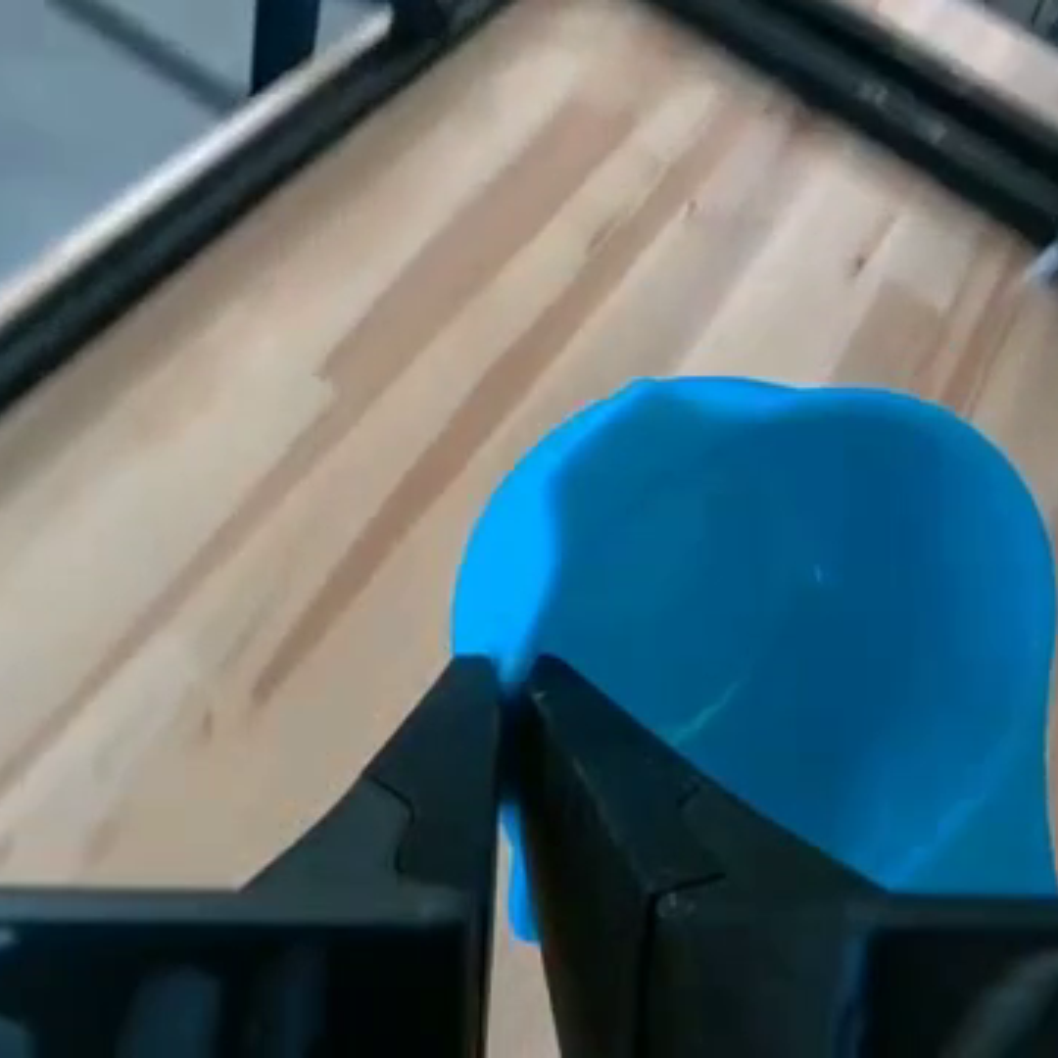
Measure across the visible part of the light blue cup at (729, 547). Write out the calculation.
Real size ≈ 7.7 cm
Endpoints: (539, 444), (1045, 719)
Size in pixels = √((1045 - 539)² + (719 - 444)²) = 576 px
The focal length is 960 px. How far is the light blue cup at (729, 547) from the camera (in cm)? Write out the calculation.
Distance from the camera = focal length × real size / size in pixels = 960 × 7.7 / 576 = 12.8 cm
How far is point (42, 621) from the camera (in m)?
0.314
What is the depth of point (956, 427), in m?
0.124
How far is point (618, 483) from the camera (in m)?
0.119
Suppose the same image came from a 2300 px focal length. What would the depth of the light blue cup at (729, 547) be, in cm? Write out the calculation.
Distance from the camera = focal length × real size / size in pixels = 2300 × 7.7 / 576 = 30.7 cm
